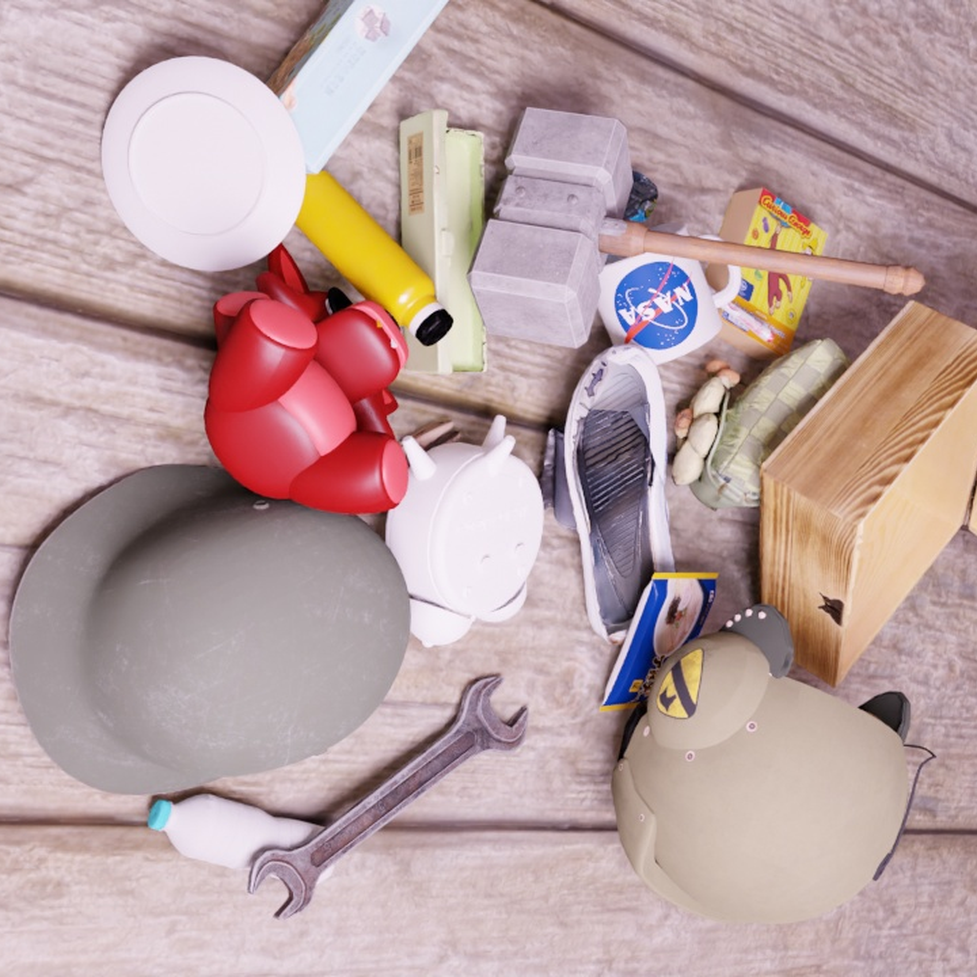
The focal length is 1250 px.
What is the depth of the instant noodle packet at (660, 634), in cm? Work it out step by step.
Edges: (684, 572), (628, 709)
Real size: about 12.9 cm
Apparent size = sqrt((684 - 628)^2 + (709 - 572)^2) = 148 px
Depth = focal length * real size / apparent size = 1250 * 12.9 / 148 = 109.0 cm
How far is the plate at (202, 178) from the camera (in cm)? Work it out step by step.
Edges: (202, 56), (202, 272)
Real size: about 14.0 cm
Apparent size = 272 - 56 = 216 px
Depth = focal length * real size / apparent size = 1250 * 14.0 / 216 = 81.0 cm
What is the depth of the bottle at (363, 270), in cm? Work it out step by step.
Edges: (305, 189), (447, 335)
Real size: about 14.2 cm
Apparent size = sqrt((447 - 305)^2 + (335 - 189)^2) = 204 px
Depth = focal length * real size / apparent size = 1250 * 14.2 / 204 = 87.0 cm
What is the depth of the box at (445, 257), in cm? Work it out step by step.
Edges: (440, 109), (444, 374)
Real size: about 19.8 cm
Apparent size = sqrt((444 - 440)^2 + (374 - 109)^2) = 265 px
Depth = focal length * real size / apparent size = 1250 * 19.8 / 265 = 93.4 cm
